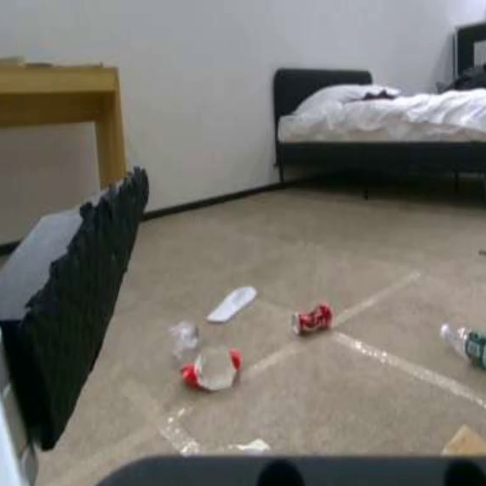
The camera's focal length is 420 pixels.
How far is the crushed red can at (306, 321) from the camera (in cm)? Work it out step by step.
Real size ≈ 13.1 cm
Edges: (291, 327), (331, 313)
Size in pixels = √((331 - 291)² + (327 - 313)²) = 42 px
Depth = focal length × real size / size in pixels = 420 × 13.1 / 42 = 131.0 cm
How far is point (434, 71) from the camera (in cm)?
557.6
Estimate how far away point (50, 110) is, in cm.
243.6
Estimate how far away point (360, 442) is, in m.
0.843
